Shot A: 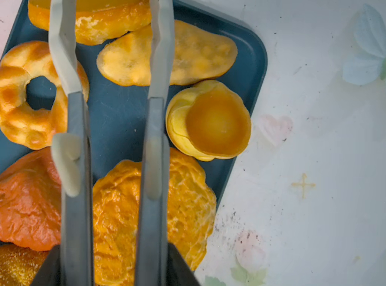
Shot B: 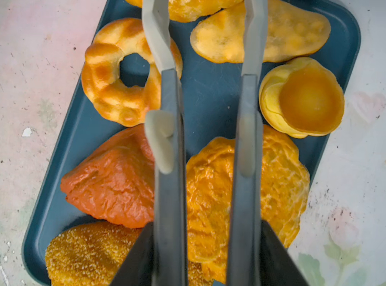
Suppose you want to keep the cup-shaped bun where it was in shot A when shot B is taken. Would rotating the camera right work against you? no
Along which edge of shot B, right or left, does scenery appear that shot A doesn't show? left
